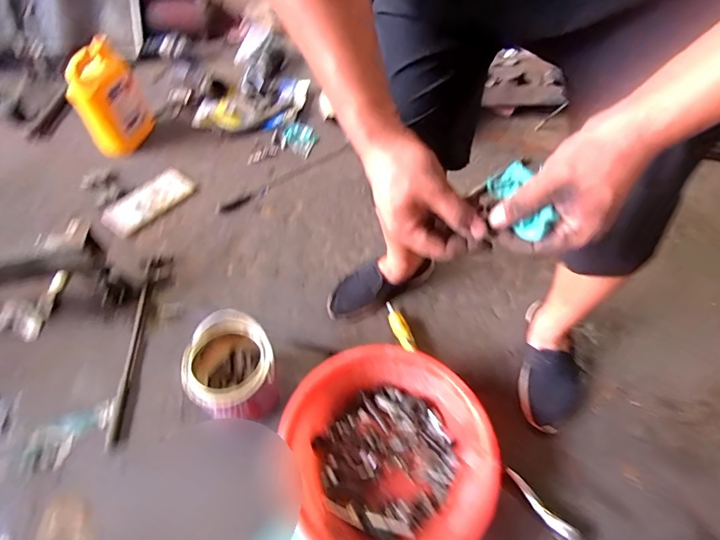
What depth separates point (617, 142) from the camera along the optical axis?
0.323 metres

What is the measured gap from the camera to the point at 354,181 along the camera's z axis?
125.8cm

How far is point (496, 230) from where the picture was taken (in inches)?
15.59

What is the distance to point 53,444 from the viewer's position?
82.6 cm

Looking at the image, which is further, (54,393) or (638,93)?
(54,393)

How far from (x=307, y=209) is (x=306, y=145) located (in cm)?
27.6

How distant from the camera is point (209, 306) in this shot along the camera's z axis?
1023mm

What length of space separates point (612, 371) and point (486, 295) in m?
0.308

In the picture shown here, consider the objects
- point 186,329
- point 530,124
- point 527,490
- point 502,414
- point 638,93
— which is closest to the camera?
point 638,93

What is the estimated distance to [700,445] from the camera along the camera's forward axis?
811mm

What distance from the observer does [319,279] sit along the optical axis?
3.515ft

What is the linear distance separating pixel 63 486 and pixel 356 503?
54.9 cm

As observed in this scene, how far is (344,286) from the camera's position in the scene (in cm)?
100.6

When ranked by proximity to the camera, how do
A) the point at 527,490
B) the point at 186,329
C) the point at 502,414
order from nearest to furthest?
the point at 527,490 < the point at 502,414 < the point at 186,329

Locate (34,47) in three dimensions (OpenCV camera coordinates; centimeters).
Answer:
(-120.6, -82.6, 154.1)

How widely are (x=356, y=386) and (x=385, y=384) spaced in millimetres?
63

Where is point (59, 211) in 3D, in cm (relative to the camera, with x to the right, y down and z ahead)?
(-85.9, -16.6, 119.0)

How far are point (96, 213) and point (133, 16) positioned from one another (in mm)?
917

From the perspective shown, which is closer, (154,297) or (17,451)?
(17,451)

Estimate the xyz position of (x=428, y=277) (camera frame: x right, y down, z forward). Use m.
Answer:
(0.169, 0.020, 1.032)

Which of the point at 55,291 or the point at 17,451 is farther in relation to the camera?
the point at 55,291

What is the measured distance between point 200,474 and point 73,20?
191.2 cm

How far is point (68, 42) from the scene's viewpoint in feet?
5.662
